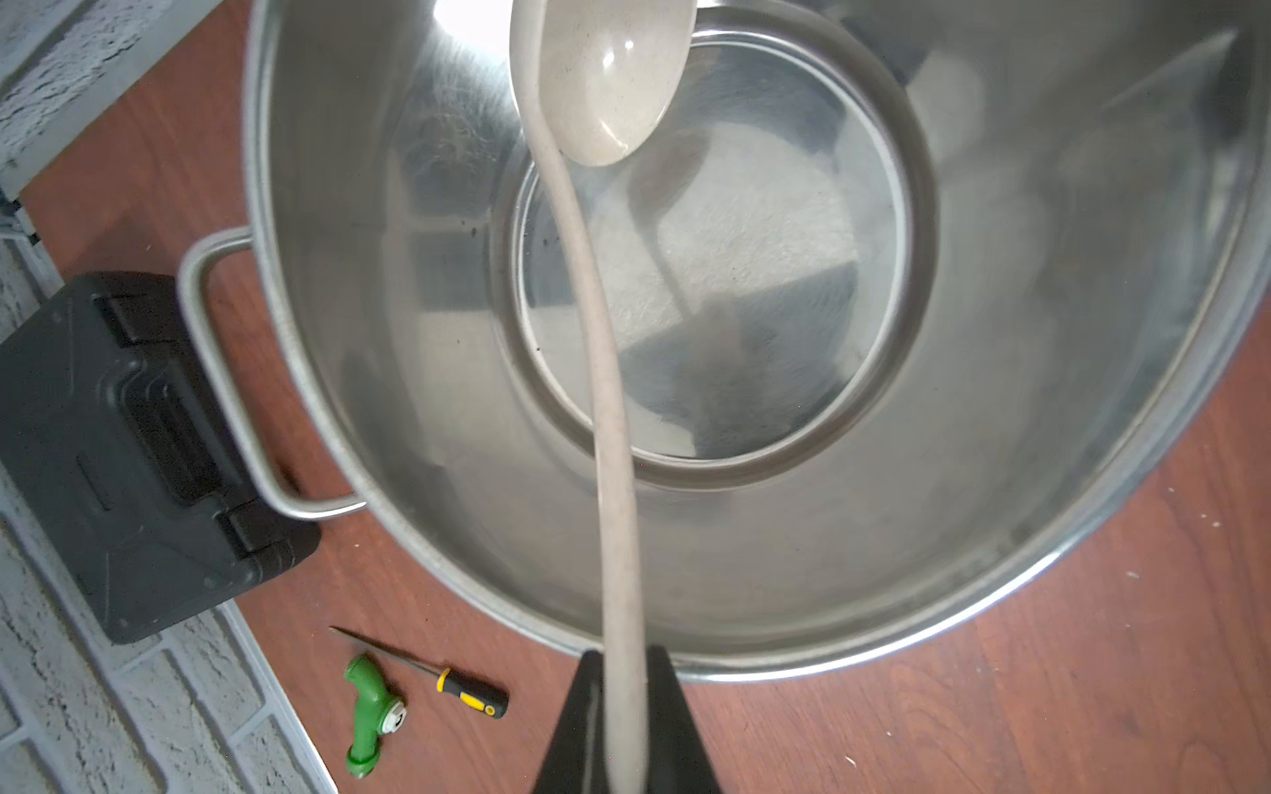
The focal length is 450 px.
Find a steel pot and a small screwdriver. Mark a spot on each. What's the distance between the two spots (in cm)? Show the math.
Steel pot: pixel (933, 229), depth ≈ 23.2 cm
Small screwdriver: pixel (487, 699), depth ≈ 36.0 cm
Difference in the image plane ≈ 41.0 cm
Depth difference = 36.0 - 23.2 = 12.8 cm
Distance = √(difference in the image plane² + depth difference²) = √(41.0² + 12.8²) = 43.0 cm
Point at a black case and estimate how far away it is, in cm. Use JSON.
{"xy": [121, 458], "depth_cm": 31.3}
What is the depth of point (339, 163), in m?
0.159
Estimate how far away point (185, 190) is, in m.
0.341
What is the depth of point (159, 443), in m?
0.321
